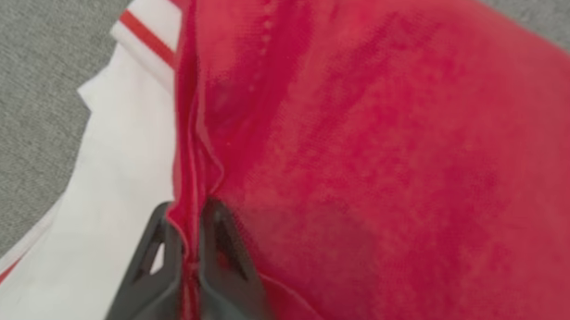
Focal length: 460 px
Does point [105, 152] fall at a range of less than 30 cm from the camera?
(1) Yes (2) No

(1)

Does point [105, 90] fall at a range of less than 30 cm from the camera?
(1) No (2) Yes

(2)

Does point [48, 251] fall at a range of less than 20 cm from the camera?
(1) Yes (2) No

(1)

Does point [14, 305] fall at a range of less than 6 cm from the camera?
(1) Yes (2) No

(2)

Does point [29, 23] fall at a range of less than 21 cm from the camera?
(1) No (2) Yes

(2)

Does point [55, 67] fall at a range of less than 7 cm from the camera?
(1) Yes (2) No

(2)

